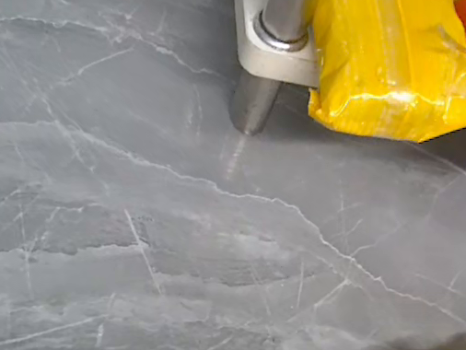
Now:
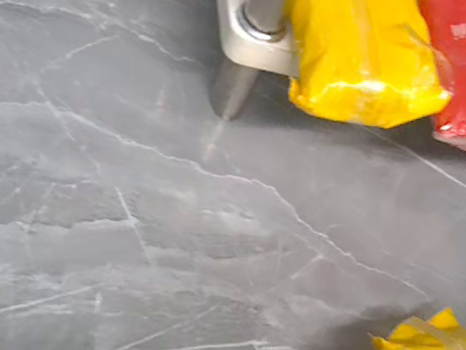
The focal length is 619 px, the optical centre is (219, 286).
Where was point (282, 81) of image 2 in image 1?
[303, 93]
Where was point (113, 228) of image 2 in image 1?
[120, 254]
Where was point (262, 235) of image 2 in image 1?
[282, 259]
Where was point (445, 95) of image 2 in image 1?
out of view
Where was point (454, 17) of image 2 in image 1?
out of view
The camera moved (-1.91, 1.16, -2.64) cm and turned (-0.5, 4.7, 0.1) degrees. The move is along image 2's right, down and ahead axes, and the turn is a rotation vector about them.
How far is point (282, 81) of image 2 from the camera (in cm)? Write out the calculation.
Match in image 1: (303, 93)
Lens distortion: small, but non-square pixels can throw off triangulation
Estimated depth ≈ 44.4 cm
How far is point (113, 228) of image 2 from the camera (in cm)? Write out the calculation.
Match in image 1: (120, 254)
Lens distortion: small
Without the rotation = (120, 254) rotated by (0.5, -4.7, -0.1) degrees = (67, 248)
Shift in x = 67 − 113 = -46 px
Pixels from centre = 67 − 219 = -152 px
Depth = (focal length × move right − pixels from centre × move ahead) ÷ shift = (619 × (-1.91) − (-152) × (-2.64)) ÷ (-46) = (-1182.29 − 401.28) ÷ (-46) = -1583.57 ÷ (-46) = 34.4 cm
